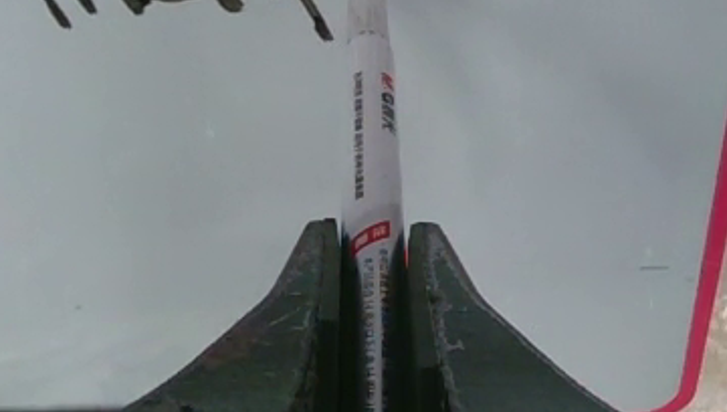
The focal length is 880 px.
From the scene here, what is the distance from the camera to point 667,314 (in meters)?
0.29

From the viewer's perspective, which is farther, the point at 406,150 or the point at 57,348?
the point at 57,348

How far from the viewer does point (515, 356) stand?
0.296 ft

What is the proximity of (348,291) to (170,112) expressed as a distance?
5.67 inches

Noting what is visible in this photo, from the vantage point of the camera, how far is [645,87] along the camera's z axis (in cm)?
22.0

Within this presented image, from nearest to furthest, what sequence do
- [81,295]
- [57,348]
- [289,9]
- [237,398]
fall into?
[237,398] < [289,9] < [81,295] < [57,348]

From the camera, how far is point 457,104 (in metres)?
0.23

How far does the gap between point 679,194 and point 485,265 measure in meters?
0.07

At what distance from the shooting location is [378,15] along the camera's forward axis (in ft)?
0.56

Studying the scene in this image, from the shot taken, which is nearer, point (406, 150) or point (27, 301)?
point (406, 150)

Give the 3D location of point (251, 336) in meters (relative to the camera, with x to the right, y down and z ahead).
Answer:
(-0.012, 0.014, 0.095)

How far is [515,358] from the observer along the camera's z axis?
0.09 m

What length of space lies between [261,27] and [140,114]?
0.05m

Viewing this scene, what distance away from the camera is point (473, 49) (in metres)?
0.22

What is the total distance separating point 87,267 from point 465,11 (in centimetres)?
16.6

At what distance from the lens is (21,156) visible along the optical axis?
0.26 meters

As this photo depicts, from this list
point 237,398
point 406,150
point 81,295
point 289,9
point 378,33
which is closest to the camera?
point 237,398

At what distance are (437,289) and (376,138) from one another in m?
0.04

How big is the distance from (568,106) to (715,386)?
19.0cm

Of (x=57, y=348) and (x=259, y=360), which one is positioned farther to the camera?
(x=57, y=348)

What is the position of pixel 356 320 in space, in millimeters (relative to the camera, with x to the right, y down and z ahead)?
(-1, 13, 100)

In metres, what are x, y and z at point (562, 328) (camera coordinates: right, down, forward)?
(0.069, 0.042, 0.304)

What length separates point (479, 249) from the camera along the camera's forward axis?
10.91 inches
